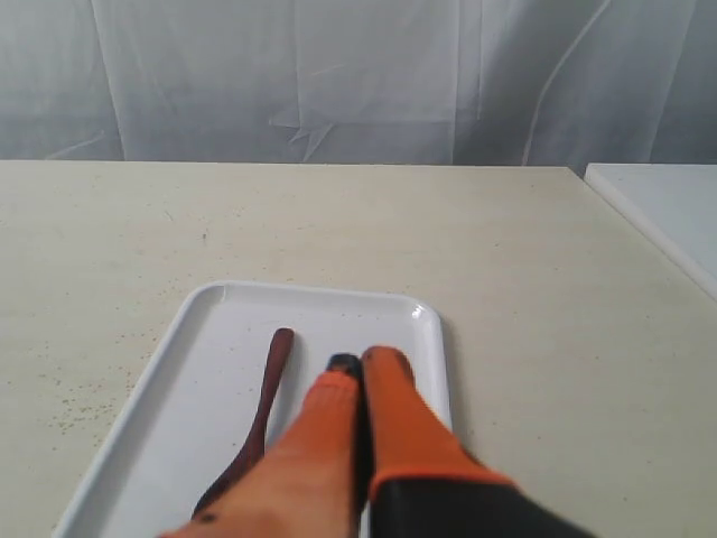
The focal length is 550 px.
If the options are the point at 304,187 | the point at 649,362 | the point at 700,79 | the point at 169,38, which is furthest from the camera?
the point at 700,79

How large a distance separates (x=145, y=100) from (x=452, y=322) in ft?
1.746

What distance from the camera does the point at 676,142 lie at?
811mm

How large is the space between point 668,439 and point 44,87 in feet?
2.559

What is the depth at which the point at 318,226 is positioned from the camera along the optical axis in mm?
548

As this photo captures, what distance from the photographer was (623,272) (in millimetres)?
504

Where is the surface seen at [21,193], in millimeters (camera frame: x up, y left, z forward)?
(53, 344, 573)

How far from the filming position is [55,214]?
0.539m

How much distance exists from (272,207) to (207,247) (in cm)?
9.5

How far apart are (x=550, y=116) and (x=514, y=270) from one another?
0.372m

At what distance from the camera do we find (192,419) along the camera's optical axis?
33.7 cm

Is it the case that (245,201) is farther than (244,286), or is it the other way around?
(245,201)

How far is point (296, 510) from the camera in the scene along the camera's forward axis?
0.211 ft

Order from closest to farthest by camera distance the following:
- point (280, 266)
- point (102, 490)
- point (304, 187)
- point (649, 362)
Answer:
point (102, 490) < point (649, 362) < point (280, 266) < point (304, 187)

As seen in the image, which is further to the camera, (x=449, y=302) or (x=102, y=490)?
(x=449, y=302)

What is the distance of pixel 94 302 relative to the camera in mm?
430

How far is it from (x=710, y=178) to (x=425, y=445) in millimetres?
708

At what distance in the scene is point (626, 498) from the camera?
0.309m

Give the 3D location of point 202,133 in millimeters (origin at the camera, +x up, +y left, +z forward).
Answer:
(154, 213, 765)

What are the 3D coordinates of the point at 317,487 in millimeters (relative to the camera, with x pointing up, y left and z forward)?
(-30, 5, 70)

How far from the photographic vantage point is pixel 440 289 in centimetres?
46.9

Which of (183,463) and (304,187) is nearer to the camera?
(183,463)

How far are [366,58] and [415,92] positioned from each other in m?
0.080
